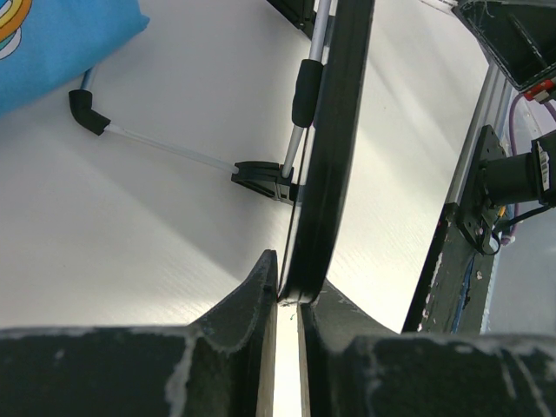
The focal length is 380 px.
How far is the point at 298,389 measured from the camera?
54 mm

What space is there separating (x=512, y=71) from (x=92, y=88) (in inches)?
11.66

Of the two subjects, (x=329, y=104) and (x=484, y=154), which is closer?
(x=329, y=104)

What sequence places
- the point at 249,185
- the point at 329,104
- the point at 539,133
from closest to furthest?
the point at 329,104
the point at 249,185
the point at 539,133

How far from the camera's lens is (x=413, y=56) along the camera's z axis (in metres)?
0.448

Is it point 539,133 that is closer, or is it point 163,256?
point 163,256

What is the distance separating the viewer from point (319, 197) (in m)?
0.067

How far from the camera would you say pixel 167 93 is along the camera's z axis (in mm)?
240

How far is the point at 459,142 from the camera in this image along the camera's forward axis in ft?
1.609

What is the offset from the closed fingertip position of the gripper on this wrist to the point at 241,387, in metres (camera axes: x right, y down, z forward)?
(-0.008, 0.004, -0.101)

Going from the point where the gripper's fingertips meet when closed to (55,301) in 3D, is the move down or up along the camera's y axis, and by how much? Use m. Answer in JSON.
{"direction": "down", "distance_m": 0.027}

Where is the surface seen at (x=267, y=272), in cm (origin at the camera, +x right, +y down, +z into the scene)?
(-0.3, 1.9, 11.3)

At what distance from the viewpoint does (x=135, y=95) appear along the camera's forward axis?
0.227 meters

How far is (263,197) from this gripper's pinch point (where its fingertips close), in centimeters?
13.0

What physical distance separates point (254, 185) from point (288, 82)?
0.336ft

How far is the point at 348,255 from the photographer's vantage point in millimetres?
325

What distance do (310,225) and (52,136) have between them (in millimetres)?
181

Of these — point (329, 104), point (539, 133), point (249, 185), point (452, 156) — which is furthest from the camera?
point (539, 133)

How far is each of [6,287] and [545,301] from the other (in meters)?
0.724

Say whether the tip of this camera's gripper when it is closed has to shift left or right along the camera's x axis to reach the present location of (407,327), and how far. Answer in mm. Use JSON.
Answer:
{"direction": "right", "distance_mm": 123}

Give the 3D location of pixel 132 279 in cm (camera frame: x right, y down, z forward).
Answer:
(-8.1, 3.9, 21.1)

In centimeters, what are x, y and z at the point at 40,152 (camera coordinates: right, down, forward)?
(-11.9, -2.8, 19.2)

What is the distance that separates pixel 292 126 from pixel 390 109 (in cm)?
15.0

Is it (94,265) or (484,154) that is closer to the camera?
(94,265)

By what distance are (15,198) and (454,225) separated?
426mm

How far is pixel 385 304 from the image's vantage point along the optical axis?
13.63 inches

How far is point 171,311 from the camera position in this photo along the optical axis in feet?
0.727
